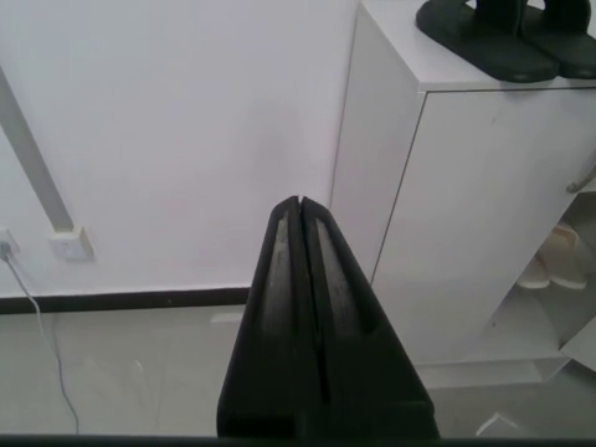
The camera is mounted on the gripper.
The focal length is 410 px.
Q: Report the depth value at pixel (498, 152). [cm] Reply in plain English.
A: Pixel (498, 152) sits about 43.0 cm away.
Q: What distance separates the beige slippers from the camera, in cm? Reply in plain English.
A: It's about 75.8 cm away.
